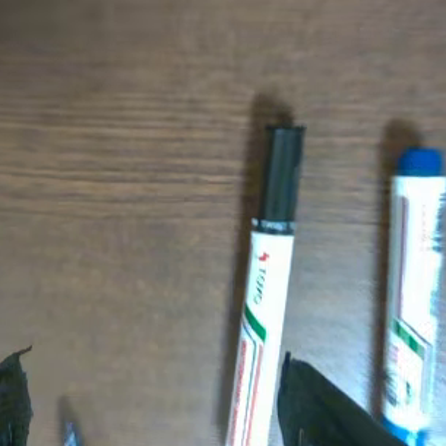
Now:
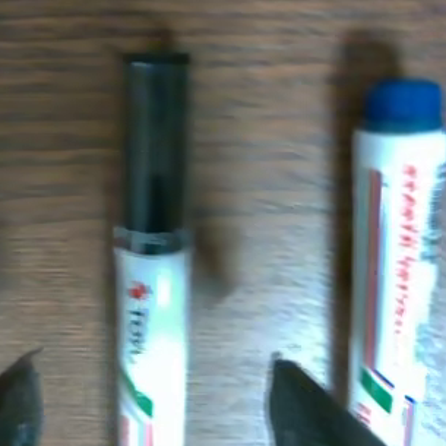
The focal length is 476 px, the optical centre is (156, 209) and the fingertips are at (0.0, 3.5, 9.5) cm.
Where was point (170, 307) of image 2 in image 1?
[282, 269]
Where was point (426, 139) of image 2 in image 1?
[433, 180]
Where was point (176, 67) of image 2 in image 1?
[298, 134]
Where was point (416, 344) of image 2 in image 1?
[430, 306]
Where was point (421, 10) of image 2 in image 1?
[431, 113]
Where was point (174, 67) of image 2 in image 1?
[297, 134]
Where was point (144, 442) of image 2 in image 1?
[256, 357]
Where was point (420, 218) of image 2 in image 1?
[430, 225]
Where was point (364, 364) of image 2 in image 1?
[397, 318]
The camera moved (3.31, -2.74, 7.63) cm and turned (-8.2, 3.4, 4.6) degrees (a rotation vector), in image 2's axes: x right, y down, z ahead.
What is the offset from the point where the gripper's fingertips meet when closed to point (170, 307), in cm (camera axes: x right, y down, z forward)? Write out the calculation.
Same point in image 1: (282, 269)
Lens distortion: small
Corrected for the turn = (282, 269) rotated by (8.2, -3.4, -4.6) degrees = (253, 191)
Disparity in y = 191 - 307 = -116 px
Pixels from centre = 191 - 209 = -18 px
Depth = (focal length × move down - pixels from centre × move ahead) / disparity = (476 × (-2.74) - (-18) × 7.63) / (-116) = (-1304.24 - (-137.34)) / (-116) = -1166.9 / (-116) = 10.1 cm
Right of the camera = (x - centre x) × depth / focal length = (170 - 156) × 10.1 / 476 = 0.3 cm
Down from the camera = (y - centre y) × depth / focal length = (307 - 209) × 10.1 / 476 = 2.1 cm
From the fingertips = (right, down, depth) - fingertips = (0.3, 2.1, 10.1) - (0.0, 3.5, 9.5) = (0.3, -1.4, 0.6) cm
Between the fingers? maybe
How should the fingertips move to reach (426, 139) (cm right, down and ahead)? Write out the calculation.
Same point in image 1: (433, 180)
Lens distortion: small
Corrected for the turn = (433, 180) rotated by (8.2, -3.4, -4.6) degrees = (396, 92)
Disparity in y = 92 - 139 = -47 px
Pixels from centre = 92 - 209 = -117 px
Depth = (focal length × move down - pixels from centre × move ahead) / disparity = (476 × (-2.74) - (-117) × 7.63) / (-47) = (-1304.24 - (-892.71)) / (-47) = -411.53 / (-47) = 8.8 cm
Right of the camera = (x - centre x) × depth / focal length = (426 - 156) × 8.8 / 476 = 5.0 cm
Down from the camera = (y - centre y) × depth / focal length = (139 - 209) × 8.8 / 476 = -1.3 cm
From the fingertips = (right, down, depth) - fingertips = (5.0, -1.3, 8.8) - (0.0, 3.5, 9.5) = (5.0, -4.8, -0.7) cm
Between the fingers? no
